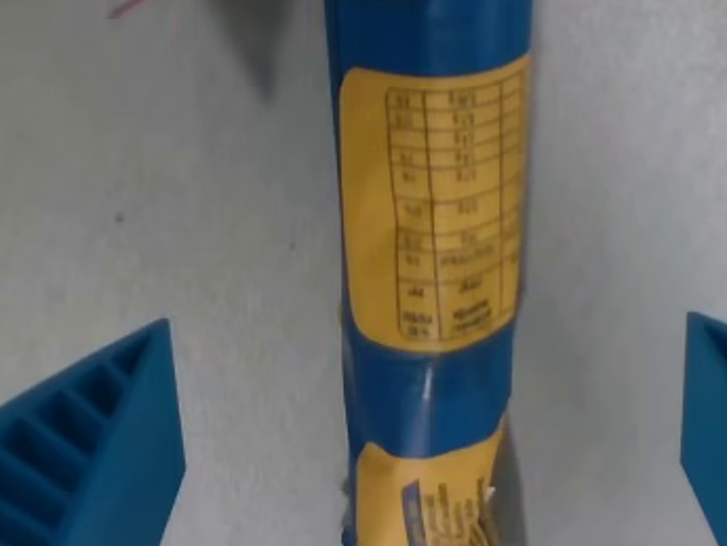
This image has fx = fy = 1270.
Judge whether the spot at [64, 412] lies more than 8.9 centimetres away from the camera. Answer: yes
depth from camera for the spot at [439, 140] Answer: approximately 20.6 centimetres
Tell me how far into the scene the spot at [551, 264] sits, measured from the camera. Answer: approximately 25.4 centimetres
Assess if the spot at [586, 367] is at a larger distance from the camera than the spot at [43, 433]. Answer: yes
For the log: distance between the spot at [64, 412] and the spot at [551, 264]? Answer: approximately 14.1 centimetres
How much is the distance from the spot at [17, 68] to the spot at [586, 367]? Answer: approximately 12.5 centimetres
Could you estimate how far the spot at [17, 68] is from the camera? Answer: approximately 24.1 centimetres
Camera-to-spot at [165, 34] range? Answer: approximately 23.7 centimetres
